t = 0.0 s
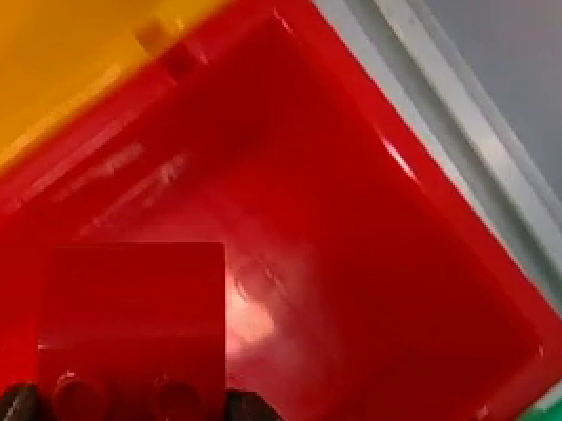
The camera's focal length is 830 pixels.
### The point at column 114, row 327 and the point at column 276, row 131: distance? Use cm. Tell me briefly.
Around 13 cm, point to point.

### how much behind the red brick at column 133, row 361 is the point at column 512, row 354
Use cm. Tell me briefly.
Just about 8 cm.

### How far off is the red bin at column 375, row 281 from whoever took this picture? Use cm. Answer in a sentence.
The depth is 26 cm.

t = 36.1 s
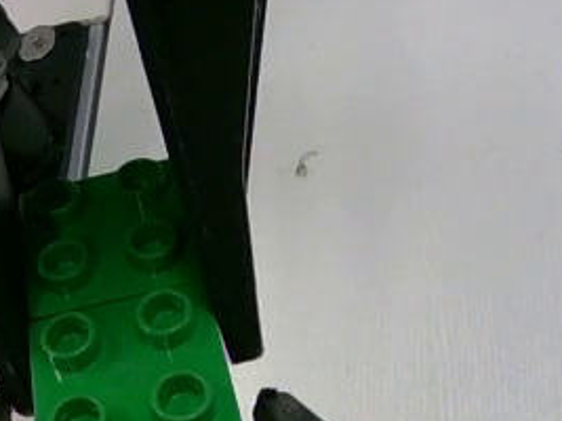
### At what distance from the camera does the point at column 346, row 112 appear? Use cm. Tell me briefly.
Depth: 48 cm.

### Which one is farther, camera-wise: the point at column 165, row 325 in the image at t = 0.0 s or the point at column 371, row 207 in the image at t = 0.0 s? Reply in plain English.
Farther: the point at column 371, row 207 in the image at t = 0.0 s

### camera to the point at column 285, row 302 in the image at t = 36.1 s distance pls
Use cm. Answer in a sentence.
It's roughly 44 cm from the lens.

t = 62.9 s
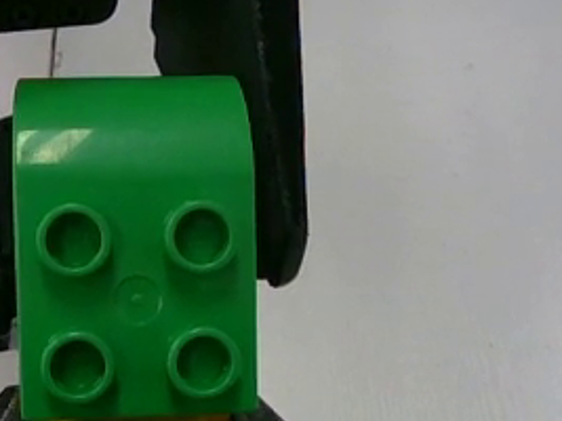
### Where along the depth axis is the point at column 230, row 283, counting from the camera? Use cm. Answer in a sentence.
The point at column 230, row 283 sits about 11 cm away.

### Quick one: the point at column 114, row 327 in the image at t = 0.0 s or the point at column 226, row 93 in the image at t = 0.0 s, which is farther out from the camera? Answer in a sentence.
My answer is the point at column 226, row 93 in the image at t = 0.0 s.

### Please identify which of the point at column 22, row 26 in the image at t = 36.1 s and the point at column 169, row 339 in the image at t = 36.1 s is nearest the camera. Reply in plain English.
Going with the point at column 169, row 339 in the image at t = 36.1 s.

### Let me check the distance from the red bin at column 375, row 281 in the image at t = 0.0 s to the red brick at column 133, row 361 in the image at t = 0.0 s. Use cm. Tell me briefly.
Looks like 14 cm.

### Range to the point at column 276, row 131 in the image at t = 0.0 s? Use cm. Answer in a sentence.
It's about 25 cm away.

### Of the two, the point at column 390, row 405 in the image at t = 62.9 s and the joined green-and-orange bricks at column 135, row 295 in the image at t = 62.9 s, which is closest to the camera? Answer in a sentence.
The joined green-and-orange bricks at column 135, row 295 in the image at t = 62.9 s sits closer.

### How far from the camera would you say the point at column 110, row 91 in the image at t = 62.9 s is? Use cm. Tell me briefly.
Estimated at 11 cm.

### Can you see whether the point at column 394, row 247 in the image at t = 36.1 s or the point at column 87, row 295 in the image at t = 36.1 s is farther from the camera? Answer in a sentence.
I'd go with the point at column 394, row 247 in the image at t = 36.1 s.

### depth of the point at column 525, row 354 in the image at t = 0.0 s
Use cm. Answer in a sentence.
That's 21 cm.

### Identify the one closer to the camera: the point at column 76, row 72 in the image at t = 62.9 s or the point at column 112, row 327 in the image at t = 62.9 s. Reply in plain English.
The point at column 112, row 327 in the image at t = 62.9 s, I think.

